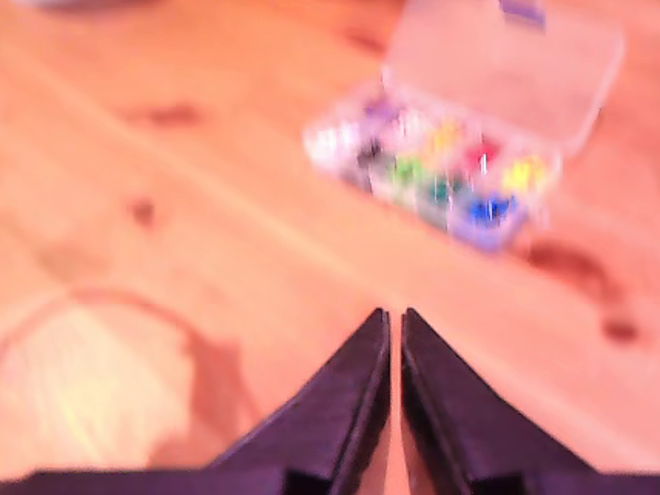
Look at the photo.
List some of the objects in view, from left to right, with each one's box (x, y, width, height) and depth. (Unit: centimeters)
1. colorful push pin: [469, 194, 43, 33], 32.2 cm
2. colorful push pin: [503, 156, 48, 38], 33.6 cm

